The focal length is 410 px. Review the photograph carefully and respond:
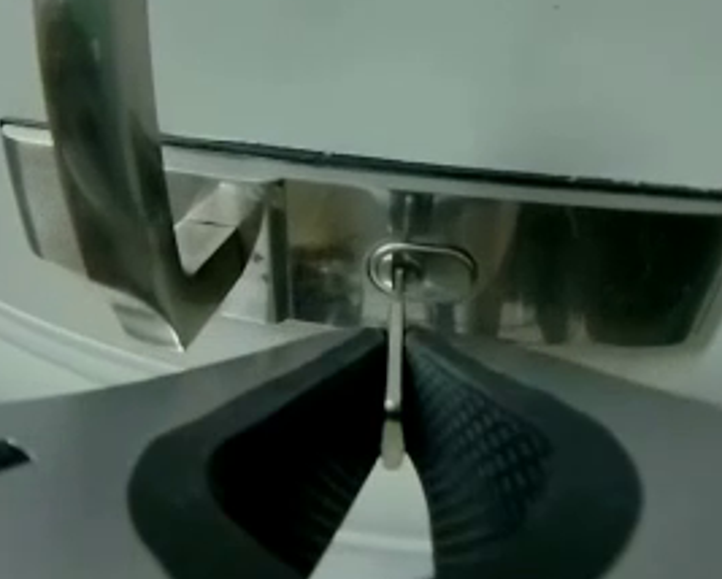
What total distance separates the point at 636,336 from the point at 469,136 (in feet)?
0.359

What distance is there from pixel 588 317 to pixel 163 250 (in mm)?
145

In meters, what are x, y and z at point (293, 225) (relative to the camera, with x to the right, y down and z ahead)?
(-0.023, -0.021, 0.141)

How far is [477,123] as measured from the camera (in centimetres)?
11.8

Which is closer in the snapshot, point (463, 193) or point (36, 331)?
point (463, 193)

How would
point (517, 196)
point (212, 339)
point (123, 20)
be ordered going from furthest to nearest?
point (212, 339) → point (517, 196) → point (123, 20)

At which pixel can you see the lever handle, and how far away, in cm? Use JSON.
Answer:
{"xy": [93, 60], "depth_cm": 6.5}

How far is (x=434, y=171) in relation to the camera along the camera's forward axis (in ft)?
0.426

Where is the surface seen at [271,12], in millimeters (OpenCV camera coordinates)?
(-31, -84, 107)

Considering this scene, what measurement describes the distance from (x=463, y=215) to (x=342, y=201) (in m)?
0.040

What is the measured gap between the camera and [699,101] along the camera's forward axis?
0.101m

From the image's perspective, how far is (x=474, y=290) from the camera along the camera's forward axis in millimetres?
147

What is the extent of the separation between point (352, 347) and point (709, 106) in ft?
0.455

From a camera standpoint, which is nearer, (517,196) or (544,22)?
(544,22)

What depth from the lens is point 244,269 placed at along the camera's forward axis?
14.5cm

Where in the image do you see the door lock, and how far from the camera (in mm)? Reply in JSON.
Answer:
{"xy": [417, 261], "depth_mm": 142}

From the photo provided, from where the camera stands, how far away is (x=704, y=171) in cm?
11.5

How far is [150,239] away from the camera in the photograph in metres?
0.095

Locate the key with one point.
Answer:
(396,361)

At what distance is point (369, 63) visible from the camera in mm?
112
